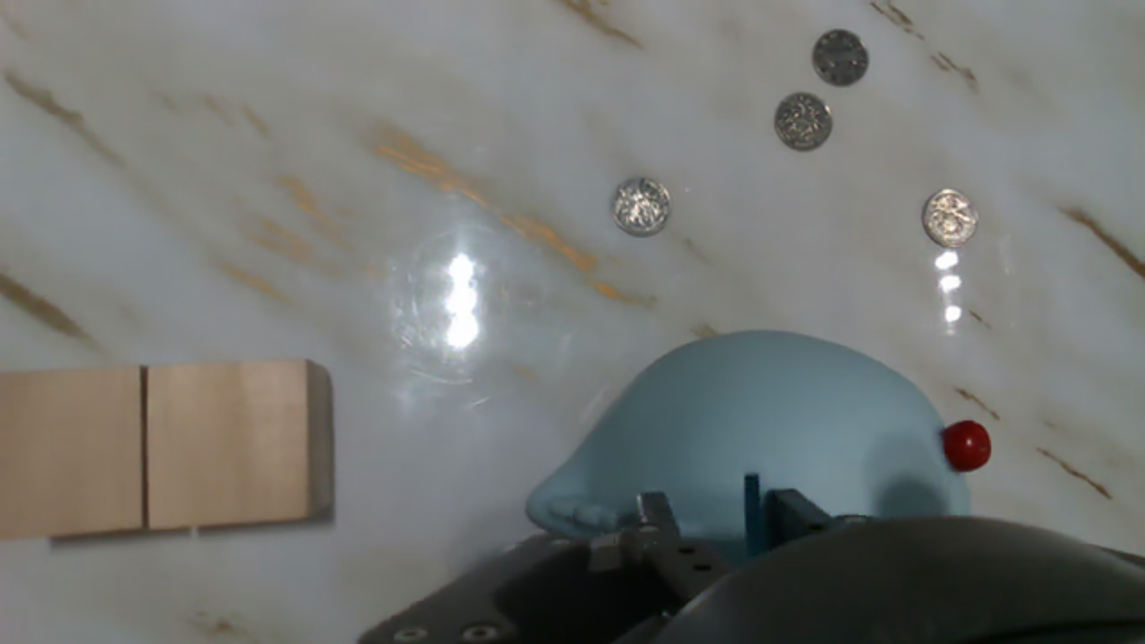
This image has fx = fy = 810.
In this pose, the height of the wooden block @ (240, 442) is 49 millimeters.
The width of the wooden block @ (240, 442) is 57 millimeters.
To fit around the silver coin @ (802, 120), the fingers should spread 24 millimeters.
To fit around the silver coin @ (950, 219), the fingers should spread 24 millimeters.
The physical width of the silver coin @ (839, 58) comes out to 23 millimeters.
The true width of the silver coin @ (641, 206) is 24 millimeters.
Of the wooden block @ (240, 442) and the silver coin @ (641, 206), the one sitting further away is the silver coin.
